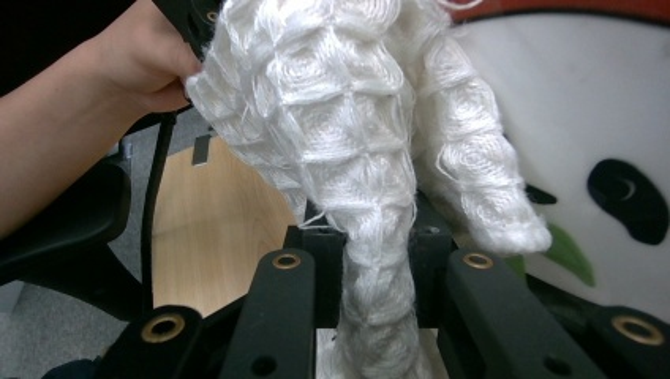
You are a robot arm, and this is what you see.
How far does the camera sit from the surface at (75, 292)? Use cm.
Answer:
38
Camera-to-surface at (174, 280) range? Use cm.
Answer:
36
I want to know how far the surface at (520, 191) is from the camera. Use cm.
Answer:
9
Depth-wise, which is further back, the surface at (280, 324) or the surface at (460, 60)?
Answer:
surface at (460, 60)
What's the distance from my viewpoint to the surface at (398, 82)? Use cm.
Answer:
7
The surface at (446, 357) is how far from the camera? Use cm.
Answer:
7
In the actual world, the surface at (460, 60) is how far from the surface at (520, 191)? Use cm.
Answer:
4
